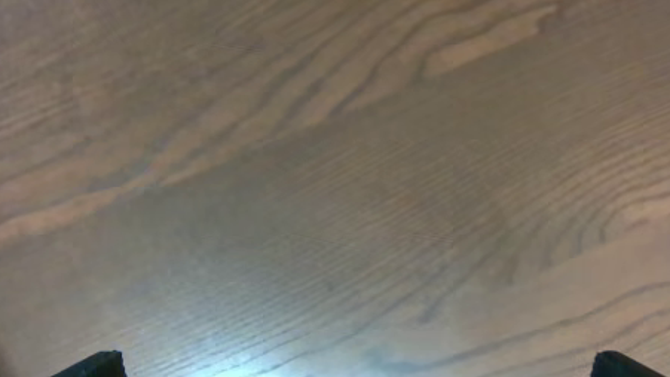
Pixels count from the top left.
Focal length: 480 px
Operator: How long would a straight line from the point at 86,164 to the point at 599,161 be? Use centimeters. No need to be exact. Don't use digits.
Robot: Forty centimetres.
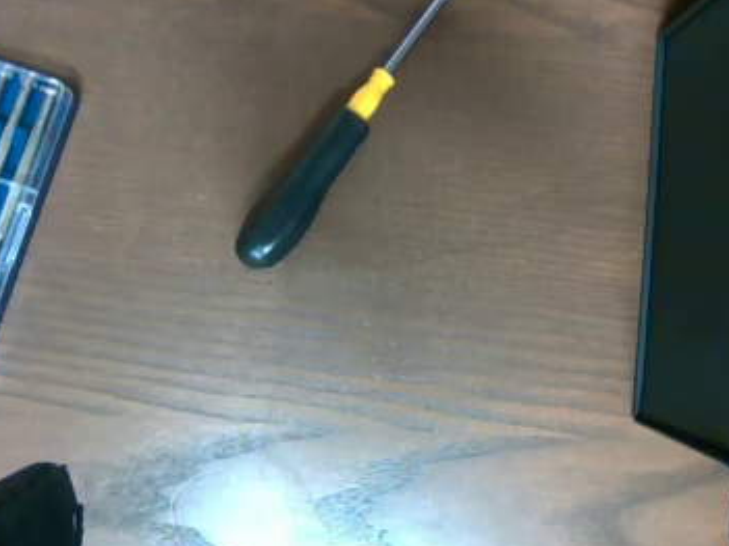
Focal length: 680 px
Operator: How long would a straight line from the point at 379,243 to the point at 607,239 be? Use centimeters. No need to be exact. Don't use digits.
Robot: Ten centimetres.
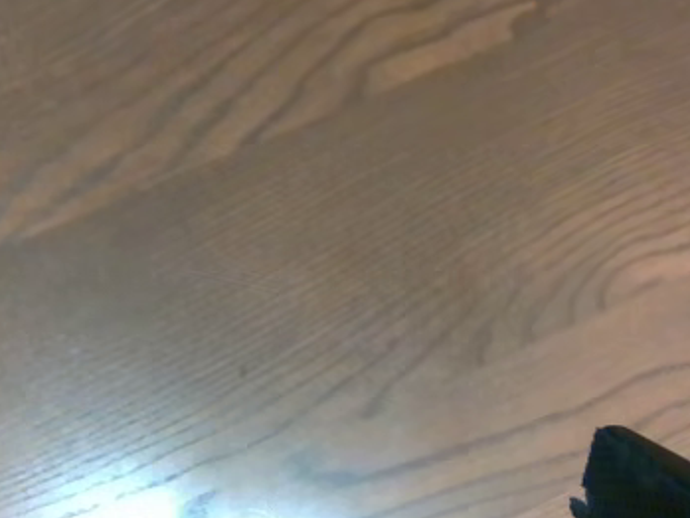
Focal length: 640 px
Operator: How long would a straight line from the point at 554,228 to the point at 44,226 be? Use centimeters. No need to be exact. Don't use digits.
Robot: Thirty-one centimetres.
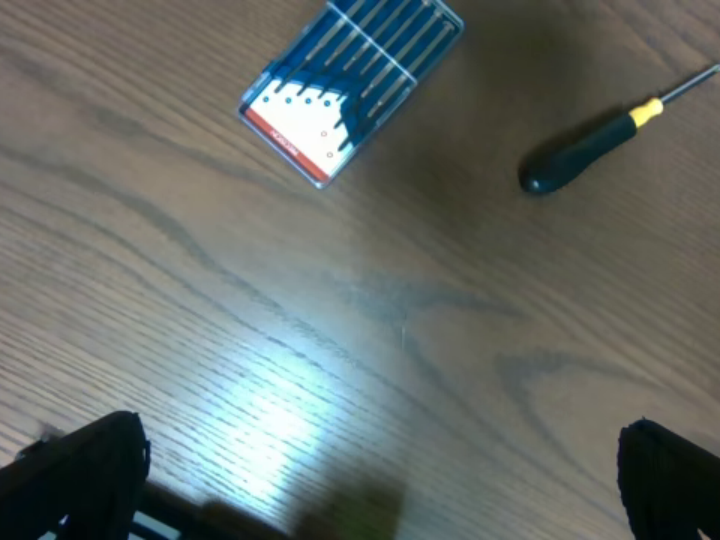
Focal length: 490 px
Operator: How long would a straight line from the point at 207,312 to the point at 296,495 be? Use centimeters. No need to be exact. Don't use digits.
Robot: Thirteen centimetres.
